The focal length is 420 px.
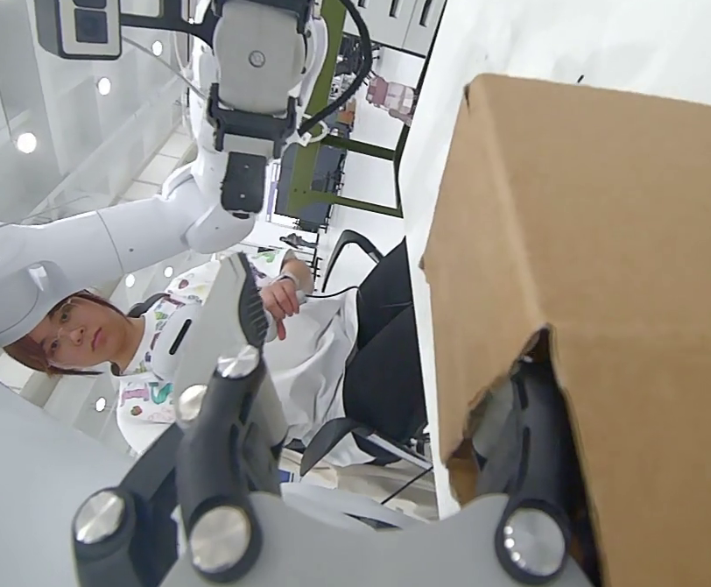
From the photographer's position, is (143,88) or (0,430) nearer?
(0,430)

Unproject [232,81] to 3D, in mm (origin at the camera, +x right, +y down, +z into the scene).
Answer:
(-68, -117, 223)

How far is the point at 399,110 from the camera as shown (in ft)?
3.227

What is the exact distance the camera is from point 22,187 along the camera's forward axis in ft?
16.305

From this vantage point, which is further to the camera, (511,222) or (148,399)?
(148,399)

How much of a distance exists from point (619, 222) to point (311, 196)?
3.551 feet

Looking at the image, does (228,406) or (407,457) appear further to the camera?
(407,457)

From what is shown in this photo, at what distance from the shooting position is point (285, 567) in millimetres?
62

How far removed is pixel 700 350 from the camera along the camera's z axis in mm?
60

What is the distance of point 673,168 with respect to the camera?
8.4 cm

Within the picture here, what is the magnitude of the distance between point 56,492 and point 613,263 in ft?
1.505

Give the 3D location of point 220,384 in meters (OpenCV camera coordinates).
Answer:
(-0.027, 0.017, 0.087)

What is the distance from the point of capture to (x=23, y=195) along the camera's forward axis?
5017 millimetres

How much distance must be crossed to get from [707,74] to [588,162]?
9.4cm

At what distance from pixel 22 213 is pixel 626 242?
646.9 centimetres

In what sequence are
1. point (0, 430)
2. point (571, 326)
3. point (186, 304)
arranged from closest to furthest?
point (571, 326)
point (0, 430)
point (186, 304)

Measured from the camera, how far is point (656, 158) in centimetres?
8.6

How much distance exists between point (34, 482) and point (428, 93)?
0.557 metres

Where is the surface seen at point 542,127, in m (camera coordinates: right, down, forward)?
(0.045, -0.040, 0.092)

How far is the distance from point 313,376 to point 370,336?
138 millimetres

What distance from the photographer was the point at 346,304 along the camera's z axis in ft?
3.136

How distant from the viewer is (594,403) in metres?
0.060

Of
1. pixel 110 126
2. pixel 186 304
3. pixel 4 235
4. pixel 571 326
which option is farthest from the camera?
pixel 110 126
